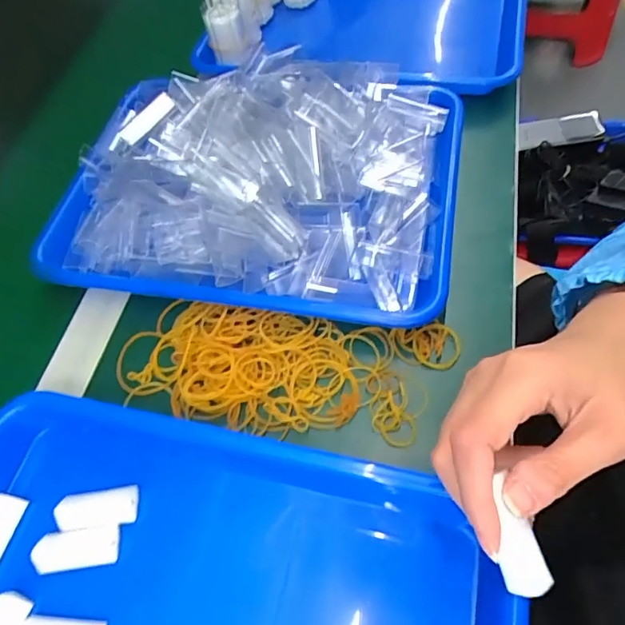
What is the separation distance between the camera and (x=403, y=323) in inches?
12.39

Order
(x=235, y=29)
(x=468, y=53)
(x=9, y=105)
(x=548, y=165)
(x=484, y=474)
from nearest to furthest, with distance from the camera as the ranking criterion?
(x=484, y=474) < (x=235, y=29) < (x=468, y=53) < (x=548, y=165) < (x=9, y=105)

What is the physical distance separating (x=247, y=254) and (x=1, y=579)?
0.835ft

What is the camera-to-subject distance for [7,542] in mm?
288

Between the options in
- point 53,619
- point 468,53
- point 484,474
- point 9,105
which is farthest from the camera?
point 9,105

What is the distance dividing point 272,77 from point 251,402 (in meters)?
0.280

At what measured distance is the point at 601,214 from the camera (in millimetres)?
630

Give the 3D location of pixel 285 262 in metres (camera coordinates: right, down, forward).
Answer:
(-0.020, -0.037, 0.347)

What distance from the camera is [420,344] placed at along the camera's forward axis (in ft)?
1.080

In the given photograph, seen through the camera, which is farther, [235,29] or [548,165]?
[548,165]

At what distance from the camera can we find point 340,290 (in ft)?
1.121

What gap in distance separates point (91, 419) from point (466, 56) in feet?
2.114

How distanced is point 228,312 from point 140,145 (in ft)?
0.627

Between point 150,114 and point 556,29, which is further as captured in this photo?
point 556,29

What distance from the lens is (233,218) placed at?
1.132 ft

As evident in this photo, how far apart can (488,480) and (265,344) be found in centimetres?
18.2

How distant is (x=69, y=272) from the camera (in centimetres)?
36.8

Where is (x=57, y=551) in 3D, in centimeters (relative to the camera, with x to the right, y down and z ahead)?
(-15.1, 14.1, 27.7)

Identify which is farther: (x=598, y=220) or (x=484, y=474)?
(x=598, y=220)

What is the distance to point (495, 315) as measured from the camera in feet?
1.163

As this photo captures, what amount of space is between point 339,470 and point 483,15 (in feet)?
1.947

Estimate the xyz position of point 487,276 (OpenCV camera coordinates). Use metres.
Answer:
(0.134, -0.027, 0.359)

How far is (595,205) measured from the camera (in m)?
0.633
